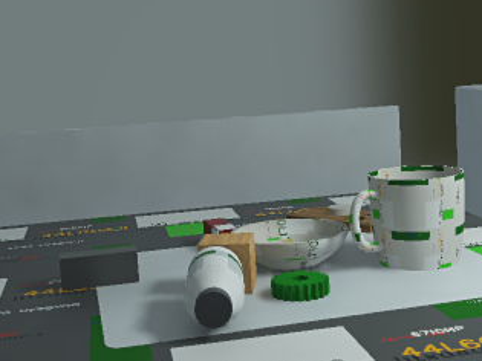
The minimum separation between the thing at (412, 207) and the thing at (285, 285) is 6cm.
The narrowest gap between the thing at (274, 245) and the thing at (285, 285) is 4cm.
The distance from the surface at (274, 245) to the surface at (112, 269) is 17cm.
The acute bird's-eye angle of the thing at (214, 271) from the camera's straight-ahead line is 0°.
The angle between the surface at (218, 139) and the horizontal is 90°.
